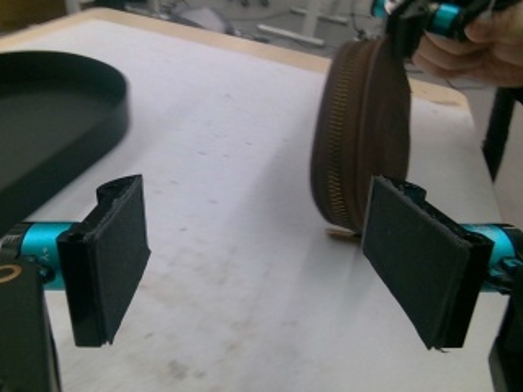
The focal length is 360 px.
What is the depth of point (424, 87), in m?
0.428
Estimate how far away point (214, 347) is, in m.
0.165
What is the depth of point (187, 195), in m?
0.240
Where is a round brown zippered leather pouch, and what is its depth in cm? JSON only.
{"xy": [362, 128], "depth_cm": 17.3}
